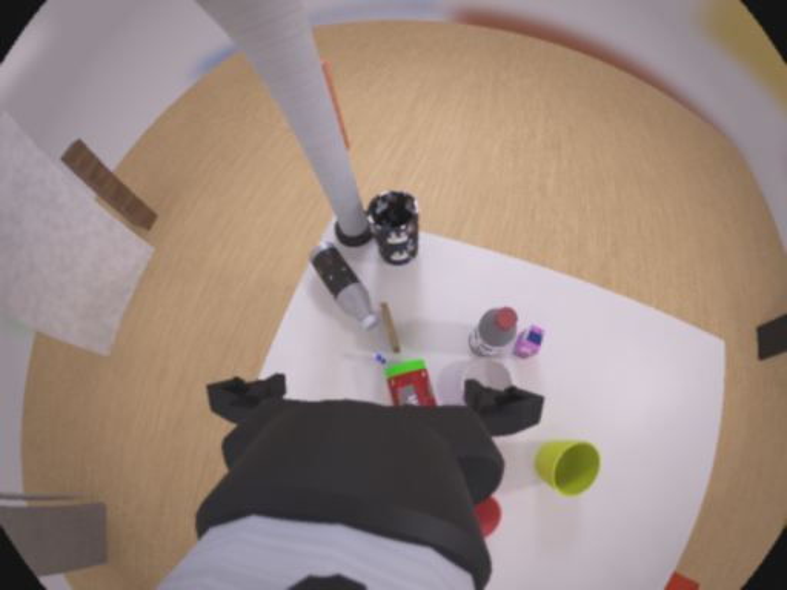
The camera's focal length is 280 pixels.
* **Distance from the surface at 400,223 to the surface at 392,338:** 0.236m
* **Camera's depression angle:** 68°
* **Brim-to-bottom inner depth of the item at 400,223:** 0.124m
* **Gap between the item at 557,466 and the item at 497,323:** 0.190m
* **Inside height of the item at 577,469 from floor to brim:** 0.087m
